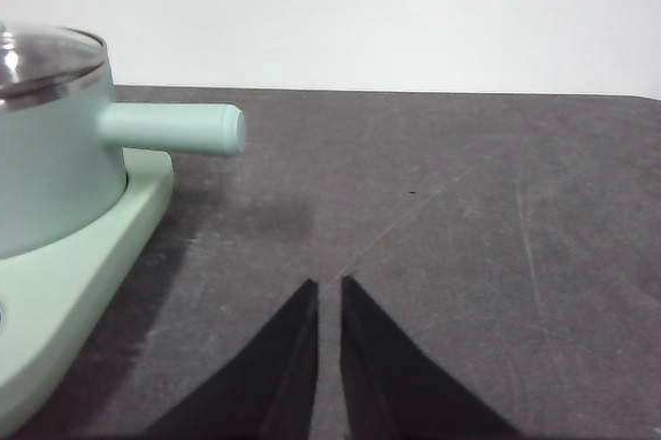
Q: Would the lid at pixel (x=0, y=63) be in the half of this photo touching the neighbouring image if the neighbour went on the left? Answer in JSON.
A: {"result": "yes"}
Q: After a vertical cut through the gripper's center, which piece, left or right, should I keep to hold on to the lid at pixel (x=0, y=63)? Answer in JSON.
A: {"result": "left"}
